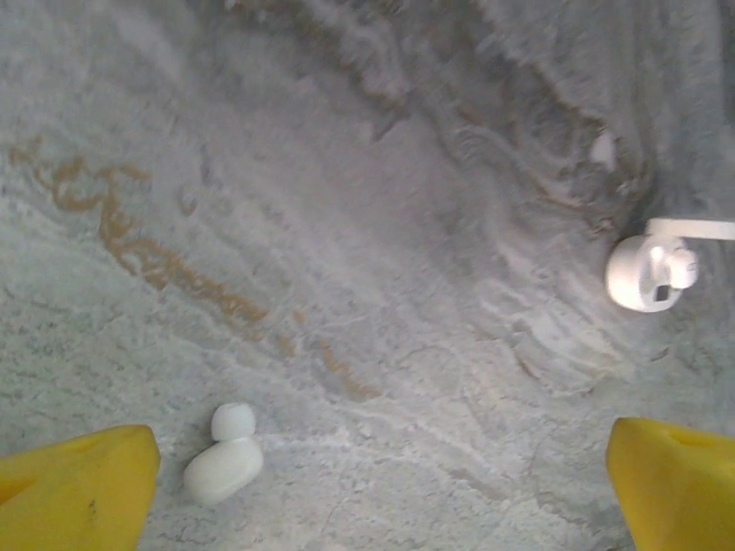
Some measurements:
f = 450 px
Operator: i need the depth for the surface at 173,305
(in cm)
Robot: 12 centimetres
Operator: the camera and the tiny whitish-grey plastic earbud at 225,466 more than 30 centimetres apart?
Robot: nope
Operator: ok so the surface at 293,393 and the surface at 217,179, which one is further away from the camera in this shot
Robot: the surface at 293,393
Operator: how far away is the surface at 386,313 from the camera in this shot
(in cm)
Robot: 16 centimetres
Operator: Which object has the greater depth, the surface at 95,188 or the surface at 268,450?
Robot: the surface at 268,450
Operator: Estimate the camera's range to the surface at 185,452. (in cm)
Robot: 13 centimetres
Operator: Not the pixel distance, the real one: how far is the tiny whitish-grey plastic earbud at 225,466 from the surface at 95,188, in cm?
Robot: 8 centimetres
